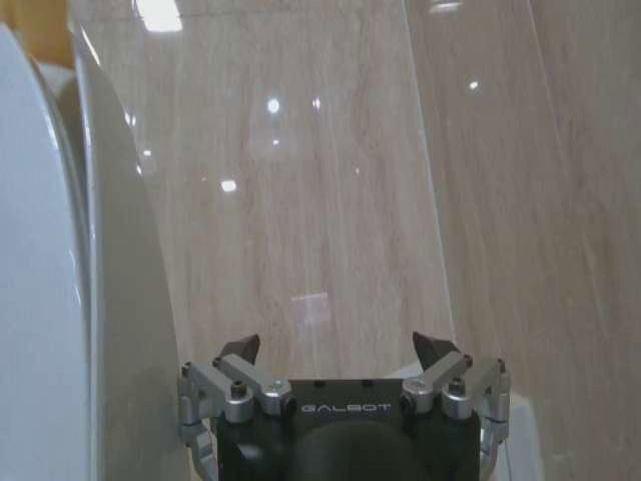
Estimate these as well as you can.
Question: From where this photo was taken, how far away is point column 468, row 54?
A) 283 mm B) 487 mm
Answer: B

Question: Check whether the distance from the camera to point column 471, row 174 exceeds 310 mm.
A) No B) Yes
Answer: B

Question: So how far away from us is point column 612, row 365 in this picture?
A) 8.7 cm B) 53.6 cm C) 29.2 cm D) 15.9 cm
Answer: C

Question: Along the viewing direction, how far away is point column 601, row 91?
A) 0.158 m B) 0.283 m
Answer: B

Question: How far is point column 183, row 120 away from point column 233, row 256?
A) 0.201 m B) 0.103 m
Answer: A

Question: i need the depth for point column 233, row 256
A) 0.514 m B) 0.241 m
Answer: A

